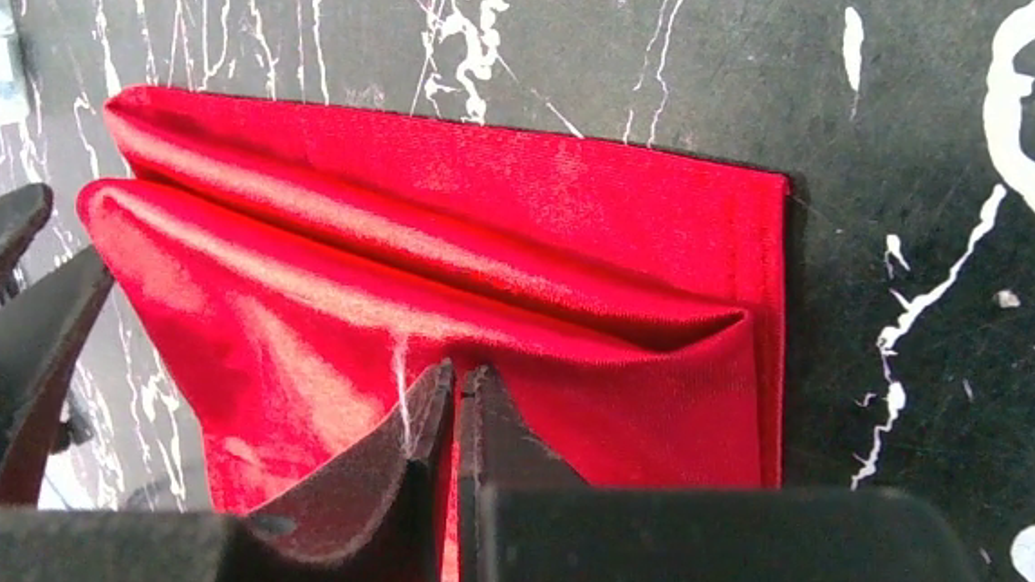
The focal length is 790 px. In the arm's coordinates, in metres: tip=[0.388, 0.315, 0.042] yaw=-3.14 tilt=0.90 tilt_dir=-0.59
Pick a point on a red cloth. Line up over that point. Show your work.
Red cloth: pixel (331, 241)
Where the gripper would land: (539, 341)
Gap right in the image ≈ -0.060 m
Gap up in the image ≈ 0.009 m
Image right, in the arm's axes = (cos(yaw), sin(yaw)) = (cos(-3.14), sin(-3.14)) = (-1.000, -0.002)
Image up, in the arm's axes = (-sin(yaw), cos(yaw)) = (0.002, -1.000)
Move = gap right × image right + gap up × image up = -0.060 × (-1.000, -0.002) + 0.009 × (0.002, -1.000) = (0.060, -0.009) m
New position = tip + move = (0.388, 0.315) + (0.060, -0.009) = (0.448, 0.306) m
Distance to move = √(0.060² + (-0.009)²) = 0.061 m
Lined up to begin with (within 0.02 m)? 0.061 ≥ 0.02, so no
